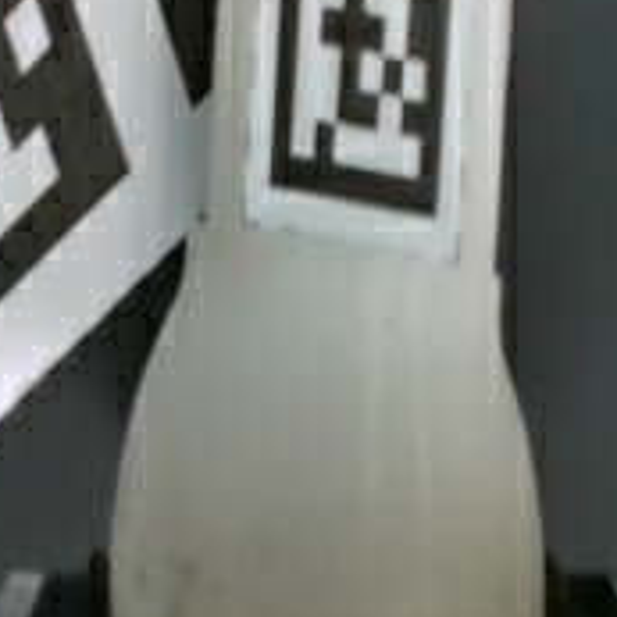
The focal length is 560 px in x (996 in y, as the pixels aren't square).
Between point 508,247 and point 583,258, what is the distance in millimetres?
15

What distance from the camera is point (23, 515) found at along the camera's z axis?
111 mm

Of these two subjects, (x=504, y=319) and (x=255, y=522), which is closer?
(x=255, y=522)

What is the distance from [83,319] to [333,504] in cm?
6.4

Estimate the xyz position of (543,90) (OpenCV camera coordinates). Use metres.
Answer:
(0.045, -0.024, 0.110)

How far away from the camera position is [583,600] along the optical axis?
0.251 feet

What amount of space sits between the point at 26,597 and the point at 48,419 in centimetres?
3.8

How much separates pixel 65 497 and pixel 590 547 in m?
0.107

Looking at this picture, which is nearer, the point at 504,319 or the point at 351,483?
the point at 351,483

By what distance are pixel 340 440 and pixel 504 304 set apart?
0.060 m

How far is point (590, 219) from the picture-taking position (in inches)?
4.44

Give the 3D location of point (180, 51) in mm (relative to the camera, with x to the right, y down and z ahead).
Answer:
(-24, -27, 104)

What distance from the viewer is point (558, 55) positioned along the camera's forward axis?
0.109 metres

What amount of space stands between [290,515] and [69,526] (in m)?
0.066

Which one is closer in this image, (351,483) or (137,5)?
(351,483)

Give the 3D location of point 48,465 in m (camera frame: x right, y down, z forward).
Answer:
(-0.051, 0.017, 0.110)

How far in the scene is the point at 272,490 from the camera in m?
0.065

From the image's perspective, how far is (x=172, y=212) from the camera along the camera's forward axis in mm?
107

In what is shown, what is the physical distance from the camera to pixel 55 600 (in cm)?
7.5

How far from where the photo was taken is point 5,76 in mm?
102

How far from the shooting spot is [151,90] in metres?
0.104
